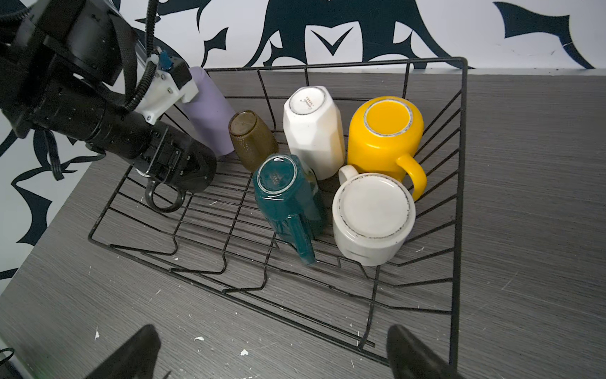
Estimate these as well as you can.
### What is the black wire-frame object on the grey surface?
A dish rack

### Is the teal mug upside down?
Yes, the teal mug is upside down with its base showing.

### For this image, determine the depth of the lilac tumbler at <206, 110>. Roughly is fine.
369 millimetres.

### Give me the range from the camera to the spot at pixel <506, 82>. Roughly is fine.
434 millimetres.

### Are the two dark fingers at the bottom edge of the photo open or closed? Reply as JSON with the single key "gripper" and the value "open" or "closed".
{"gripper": "open"}

